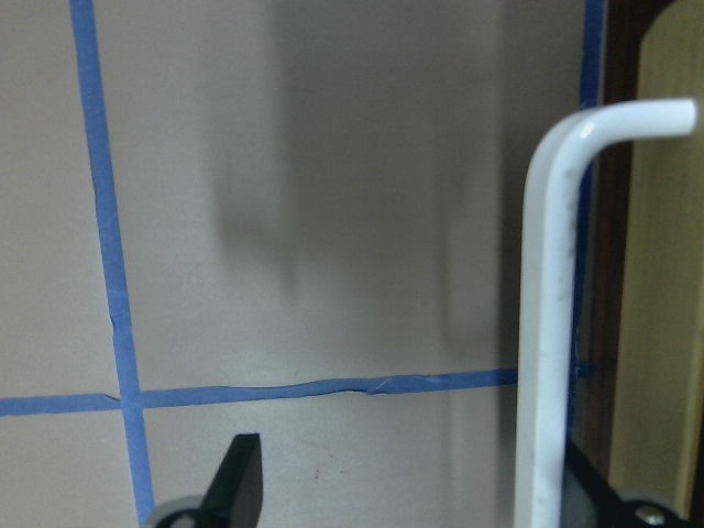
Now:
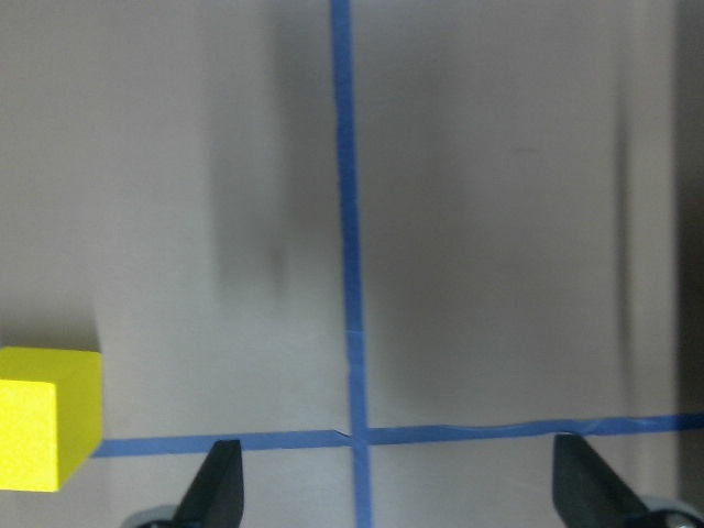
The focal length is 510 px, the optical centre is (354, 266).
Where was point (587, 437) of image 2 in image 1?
[376, 396]
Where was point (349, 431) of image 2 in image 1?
[119, 395]
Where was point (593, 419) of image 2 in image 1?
[383, 378]
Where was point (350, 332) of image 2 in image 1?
[110, 291]
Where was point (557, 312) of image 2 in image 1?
[341, 269]
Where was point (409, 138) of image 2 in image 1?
[161, 71]
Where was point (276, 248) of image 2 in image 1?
[15, 197]
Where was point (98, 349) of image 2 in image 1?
out of view
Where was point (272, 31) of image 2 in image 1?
out of view
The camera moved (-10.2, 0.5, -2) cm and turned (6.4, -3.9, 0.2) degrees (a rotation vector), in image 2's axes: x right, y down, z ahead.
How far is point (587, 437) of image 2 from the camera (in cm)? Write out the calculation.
Same point in image 1: (376, 396)
Lens distortion: small
With the camera's turn undone = (376, 396) rotated by (-6.4, 3.9, -0.2) degrees = (413, 459)
Disparity in x = 413 − 587 = -174 px
Pixels from centre = 413 − 354 = 59 px
Depth = (focal length × move right − pixels from centre × move ahead) / disparity = (510 × (-10.2) − 59 × (-2)) / (-174) = (-5202 − (-118)) / (-174) = -5084 / (-174) = 29.2 cm
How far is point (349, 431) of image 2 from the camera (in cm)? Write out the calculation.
Same point in image 1: (119, 395)
Lens distortion: small
With the camera's turn undone = (119, 395) rotated by (-6.4, 3.9, -0.2) degrees = (153, 454)
Disparity in x = 153 − 349 = -196 px
Pixels from centre = 153 − 354 = -201 px
Depth = (focal length × move right − pixels from centre × move ahead) / disparity = (510 × (-10.2) − (-201) × (-2)) / (-196) = (-5202 − 402) / (-196) = -5604 / (-196) = 28.6 cm
